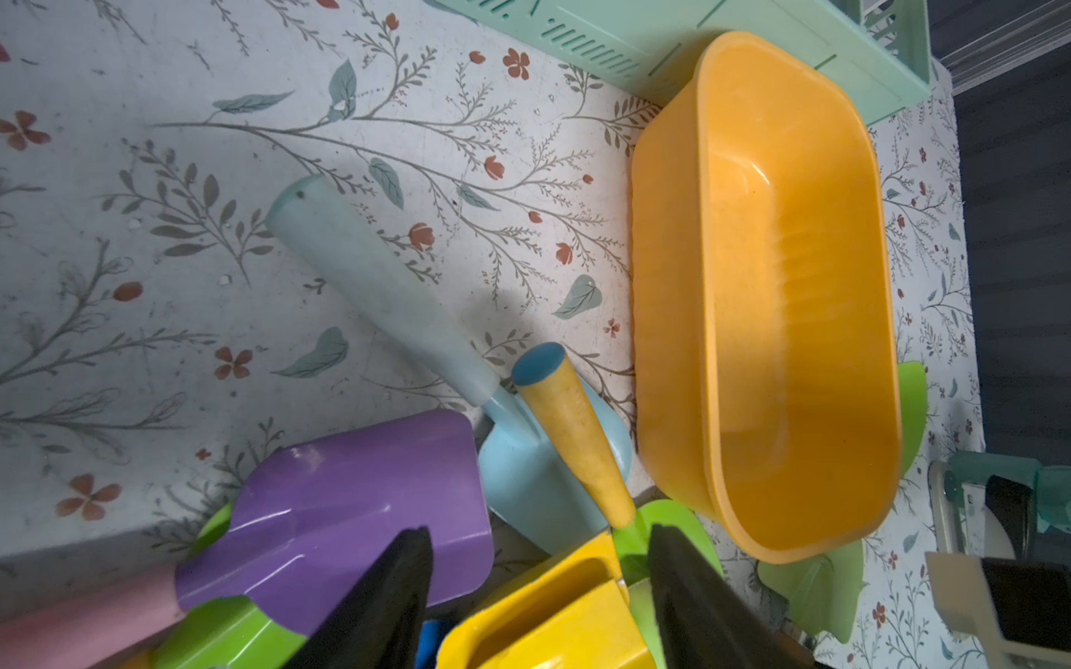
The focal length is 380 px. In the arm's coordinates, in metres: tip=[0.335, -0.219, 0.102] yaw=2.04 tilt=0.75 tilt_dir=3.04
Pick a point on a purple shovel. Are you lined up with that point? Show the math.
Purple shovel: pixel (325, 503)
Going straight down, the gripper lands at: (468, 492)
Offset right in the image ≈ -0.049 m
Offset up in the image ≈ 0.000 m
Image right, in the arm's axes = (cos(yaw), sin(yaw)) = (cos(2.04), sin(2.04)) = (-0.452, 0.892)
Image up, in the arm's axes = (-sin(yaw), cos(yaw)) = (-0.892, -0.452)
Move = offset right * image right + offset up * image up = -0.049 * (-0.452, 0.892) + 0.000 * (-0.892, -0.452) = (0.022, -0.044) m
New position = tip + move = (0.335, -0.219) + (0.022, -0.044) = (0.357, -0.263) m
Distance to move = sqrt(0.022^2 + (-0.044)^2) = 0.049 m
Lined up (within 0.02 m)? 0.049 >= 0.02, so no
